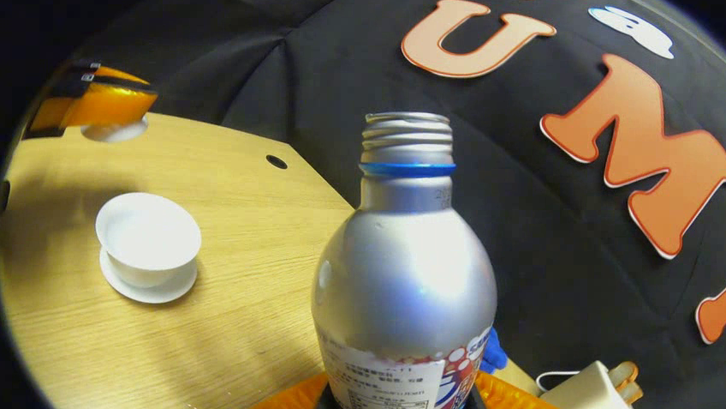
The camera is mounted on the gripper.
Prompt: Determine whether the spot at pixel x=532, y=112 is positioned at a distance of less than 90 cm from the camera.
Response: yep

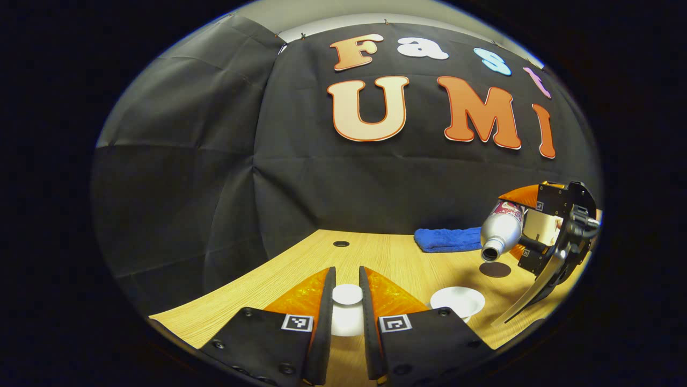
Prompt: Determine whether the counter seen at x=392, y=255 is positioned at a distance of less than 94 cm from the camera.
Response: yep

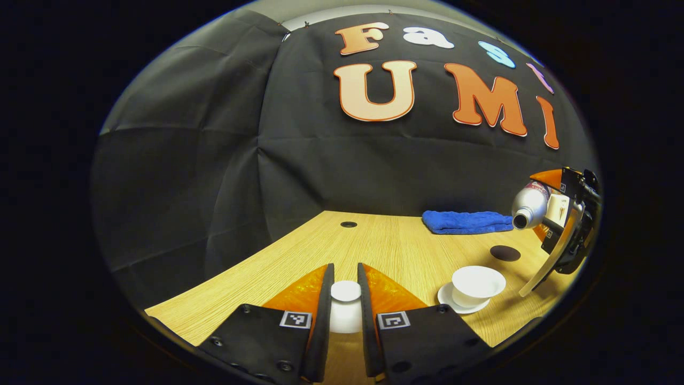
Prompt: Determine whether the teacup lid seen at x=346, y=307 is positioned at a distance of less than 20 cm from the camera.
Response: yep

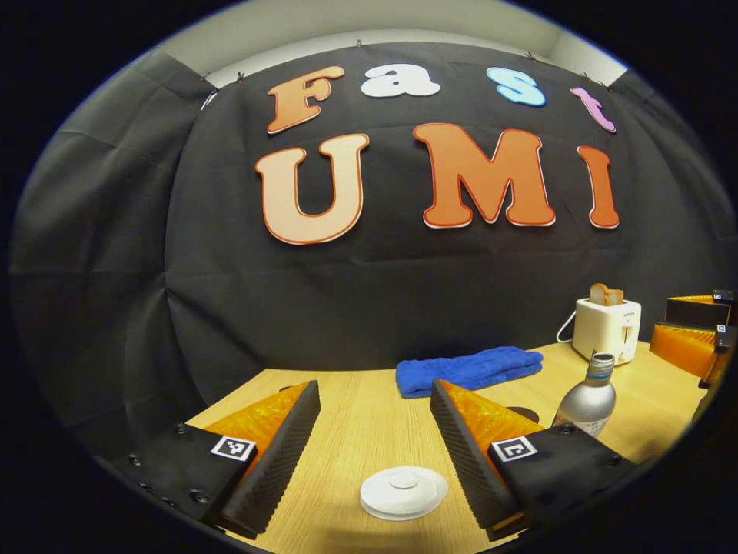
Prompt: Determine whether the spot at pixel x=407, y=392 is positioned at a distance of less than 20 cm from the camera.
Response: nope

